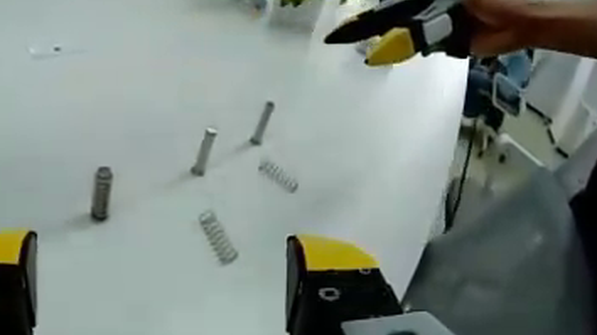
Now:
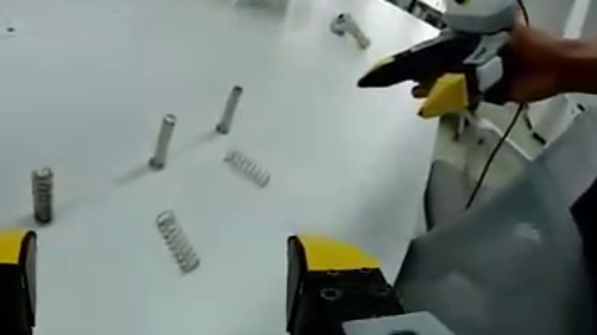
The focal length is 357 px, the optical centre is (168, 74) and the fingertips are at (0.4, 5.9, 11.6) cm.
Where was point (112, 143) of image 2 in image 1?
[154, 152]
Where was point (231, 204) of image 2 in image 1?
[264, 208]
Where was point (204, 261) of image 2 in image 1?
[241, 257]
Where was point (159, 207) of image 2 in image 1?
[201, 207]
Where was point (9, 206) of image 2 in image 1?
[63, 204]
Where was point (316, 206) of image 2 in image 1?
[339, 212]
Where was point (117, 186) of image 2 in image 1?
[162, 190]
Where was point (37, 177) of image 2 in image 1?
[99, 177]
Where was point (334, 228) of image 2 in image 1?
[352, 232]
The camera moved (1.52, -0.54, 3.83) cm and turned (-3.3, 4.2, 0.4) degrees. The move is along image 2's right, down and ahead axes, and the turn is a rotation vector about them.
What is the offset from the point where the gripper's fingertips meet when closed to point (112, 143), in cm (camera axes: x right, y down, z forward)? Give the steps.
Match in image 1: (154, 152)
Lens distortion: too large to triangulate
Depth by eye ≈ 35.2 cm
Right of the camera ≈ -5.7 cm
Down from the camera ≈ 7.0 cm
From the fingertips = (right, down, depth) − fingertips = (-5.7, 7.0, 35.2) − (0.4, 5.9, 11.6) = (-6.1, 1.1, 23.6) cm
Between the fingers? no
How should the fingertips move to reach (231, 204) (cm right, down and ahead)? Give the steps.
Match in image 1: (264, 208)
Lens distortion: too large to triangulate
Depth by eye ≈ 31.0 cm
Right of the camera ≈ 5.8 cm
Down from the camera ≈ 12.0 cm
From the fingertips = (right, down, depth) − fingertips = (5.8, 12.0, 31.0) − (0.4, 5.9, 11.6) = (5.4, 6.1, 19.4) cm
Between the fingers? no
